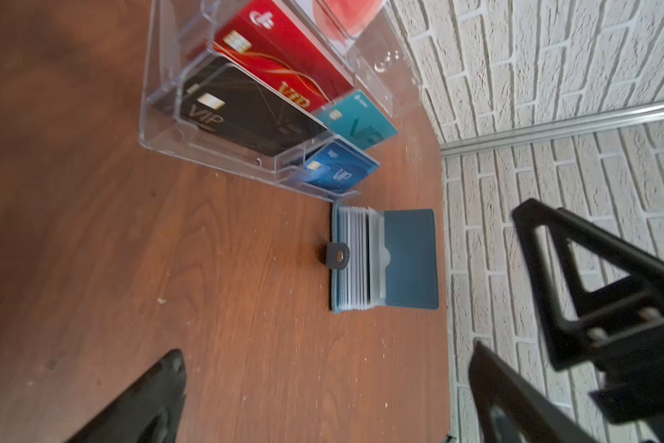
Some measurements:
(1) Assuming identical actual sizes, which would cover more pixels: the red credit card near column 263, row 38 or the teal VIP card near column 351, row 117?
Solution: the red credit card
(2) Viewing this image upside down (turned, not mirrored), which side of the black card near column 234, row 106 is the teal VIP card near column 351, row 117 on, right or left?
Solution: left
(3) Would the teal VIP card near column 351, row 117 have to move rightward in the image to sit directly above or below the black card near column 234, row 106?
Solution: no
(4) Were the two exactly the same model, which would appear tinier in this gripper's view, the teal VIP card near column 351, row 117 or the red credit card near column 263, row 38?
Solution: the teal VIP card
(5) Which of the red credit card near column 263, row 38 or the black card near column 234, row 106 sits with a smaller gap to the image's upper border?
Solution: the red credit card
